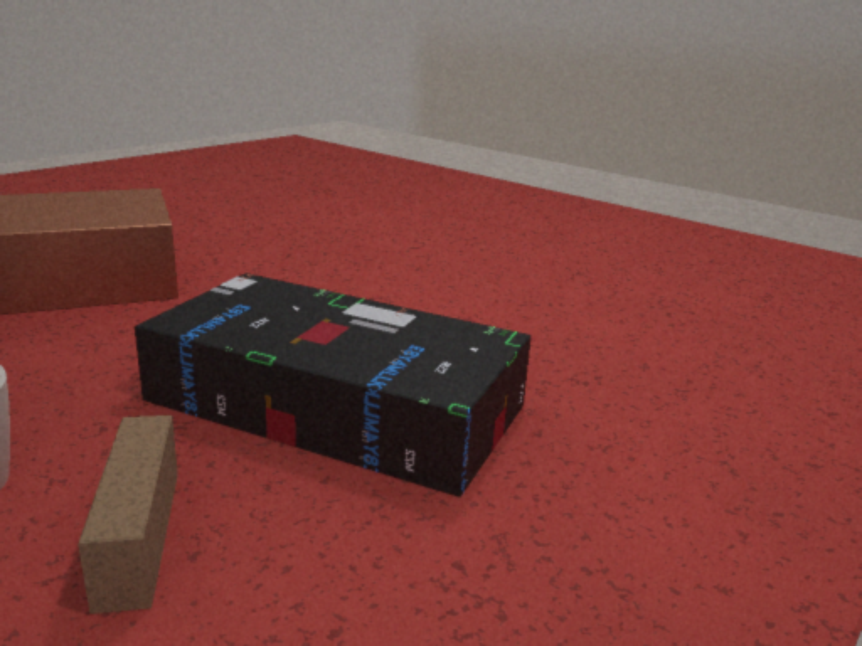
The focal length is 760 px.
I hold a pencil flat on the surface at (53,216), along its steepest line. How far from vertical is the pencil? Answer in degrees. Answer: 90°
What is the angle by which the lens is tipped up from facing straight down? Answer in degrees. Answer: 67°
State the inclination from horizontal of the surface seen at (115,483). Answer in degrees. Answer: 0°
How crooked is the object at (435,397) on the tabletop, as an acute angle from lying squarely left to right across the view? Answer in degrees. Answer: 24°
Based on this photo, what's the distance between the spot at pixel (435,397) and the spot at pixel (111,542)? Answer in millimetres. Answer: 144 mm
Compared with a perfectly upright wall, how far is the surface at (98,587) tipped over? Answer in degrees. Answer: 0°
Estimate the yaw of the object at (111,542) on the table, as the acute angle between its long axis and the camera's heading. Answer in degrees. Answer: 12°
